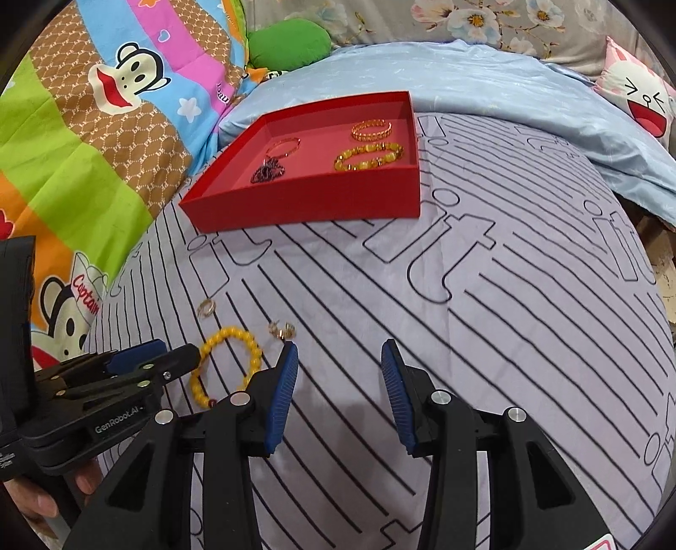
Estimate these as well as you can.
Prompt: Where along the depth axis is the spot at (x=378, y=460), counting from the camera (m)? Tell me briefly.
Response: That's 0.12 m.

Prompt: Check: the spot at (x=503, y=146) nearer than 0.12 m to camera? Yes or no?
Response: no

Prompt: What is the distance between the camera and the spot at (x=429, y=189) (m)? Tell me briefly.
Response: Roughly 0.22 m from the viewpoint.

